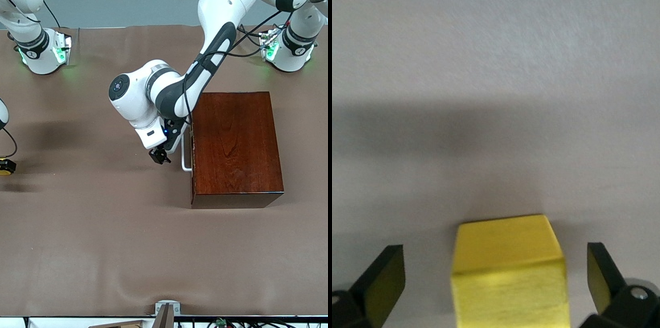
Depth reading at the yellow block located at column 508, row 270? Use millimetres. Roughly is fine.
130
From the jaws, how far left or right is the yellow block located at column 508, row 270? Use millimetres. Roughly is fine.
7 right
